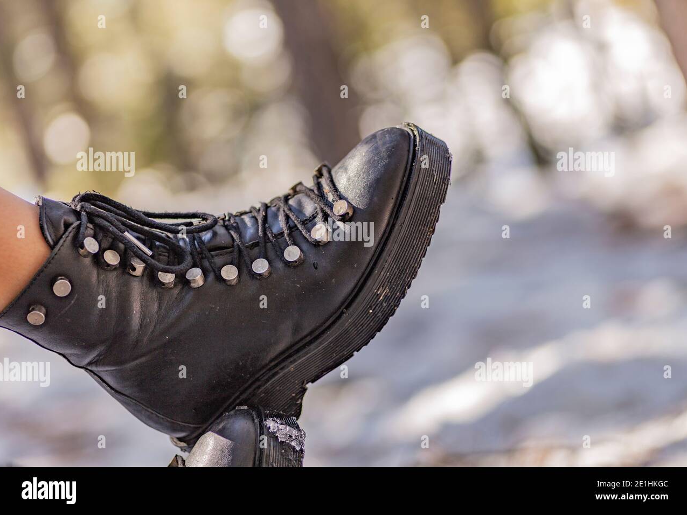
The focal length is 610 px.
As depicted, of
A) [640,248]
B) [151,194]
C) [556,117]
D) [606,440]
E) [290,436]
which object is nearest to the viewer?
[290,436]

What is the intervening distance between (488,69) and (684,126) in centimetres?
249

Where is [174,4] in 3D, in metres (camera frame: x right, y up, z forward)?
(-2.41, 3.62, 8.71)

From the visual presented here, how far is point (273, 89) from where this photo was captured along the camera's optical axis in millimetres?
7783

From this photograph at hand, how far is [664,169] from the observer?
3.43 meters

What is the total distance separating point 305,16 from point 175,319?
3.03 m

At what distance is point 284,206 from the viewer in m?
1.07

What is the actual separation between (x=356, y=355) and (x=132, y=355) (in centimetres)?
157

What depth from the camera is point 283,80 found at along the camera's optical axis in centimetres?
719

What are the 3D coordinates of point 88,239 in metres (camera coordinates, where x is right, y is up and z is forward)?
(-0.37, 0.03, 0.87)

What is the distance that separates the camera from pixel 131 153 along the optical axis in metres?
3.72

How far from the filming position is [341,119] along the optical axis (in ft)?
12.3

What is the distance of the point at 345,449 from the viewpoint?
174 cm

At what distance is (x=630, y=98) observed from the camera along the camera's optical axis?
14.9ft

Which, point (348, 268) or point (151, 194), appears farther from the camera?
point (151, 194)

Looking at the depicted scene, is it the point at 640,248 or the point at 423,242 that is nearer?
the point at 423,242

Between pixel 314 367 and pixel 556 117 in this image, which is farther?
pixel 556 117

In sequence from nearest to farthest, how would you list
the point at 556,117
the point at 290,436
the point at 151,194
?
the point at 290,436, the point at 556,117, the point at 151,194

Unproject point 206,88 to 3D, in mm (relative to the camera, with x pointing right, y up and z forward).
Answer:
(-1991, 2465, 8848)

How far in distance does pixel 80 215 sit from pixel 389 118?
17.1 feet

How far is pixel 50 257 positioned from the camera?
842mm

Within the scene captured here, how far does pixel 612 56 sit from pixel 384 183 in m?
4.09
